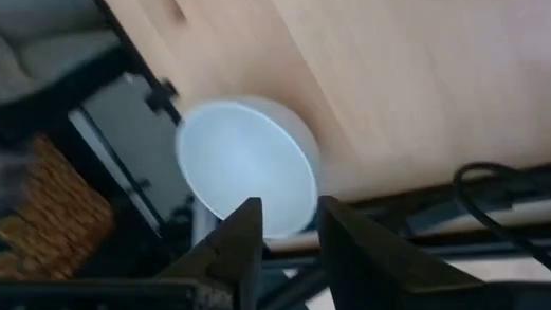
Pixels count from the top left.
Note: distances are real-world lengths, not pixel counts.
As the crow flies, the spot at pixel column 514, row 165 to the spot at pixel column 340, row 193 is fifteen centimetres.
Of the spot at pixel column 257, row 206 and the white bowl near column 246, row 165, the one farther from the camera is the white bowl near column 246, row 165.
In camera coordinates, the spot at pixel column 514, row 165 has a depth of twenty-seven centimetres.
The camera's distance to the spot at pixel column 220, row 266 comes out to six centimetres.
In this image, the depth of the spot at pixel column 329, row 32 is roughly twenty-eight centimetres.
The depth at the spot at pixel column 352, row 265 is eight centimetres.
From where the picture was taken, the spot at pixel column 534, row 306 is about four centimetres away.
